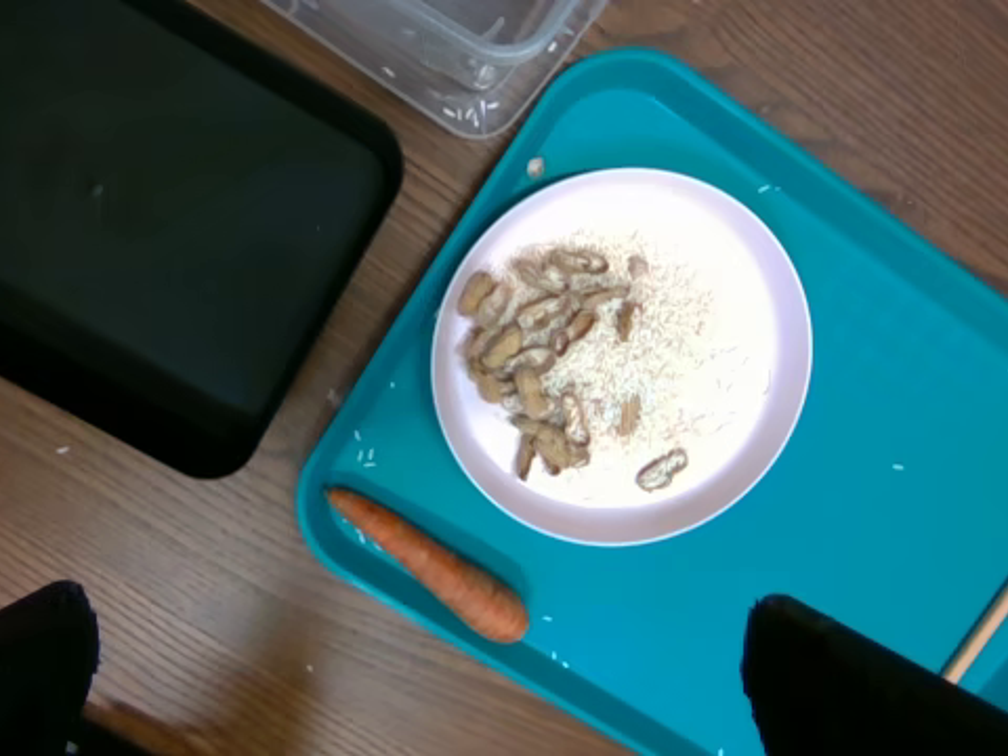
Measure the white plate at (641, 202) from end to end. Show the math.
Physical size ≈ 18.7 cm
Edges: (433, 357), (809, 357)
Apparent size = 809 - 433 = 376 px
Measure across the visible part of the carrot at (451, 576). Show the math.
Physical size ≈ 12.2 cm
Edges: (342, 489), (524, 635)
Apparent size = √((524 - 342)² + (635 - 489)²) = 233 px
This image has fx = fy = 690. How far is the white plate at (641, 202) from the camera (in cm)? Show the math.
Distance from the camera = focal length · physical size / apparent size = 690 · 18.7 / 376 = 34.3 cm
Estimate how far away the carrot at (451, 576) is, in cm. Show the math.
Distance from the camera = focal length · physical size / apparent size = 690 · 12.2 / 233 = 36.1 cm
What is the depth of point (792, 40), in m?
0.328
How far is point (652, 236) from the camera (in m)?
0.336
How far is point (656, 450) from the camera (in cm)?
35.4
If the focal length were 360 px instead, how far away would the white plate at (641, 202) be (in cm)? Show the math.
Distance from the camera = focal length · physical size / apparent size = 360 · 18.7 / 376 = 17.9 cm
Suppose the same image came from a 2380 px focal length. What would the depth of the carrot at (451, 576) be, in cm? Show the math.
Distance from the camera = focal length · physical size / apparent size = 2380 · 12.2 / 233 = 124.6 cm
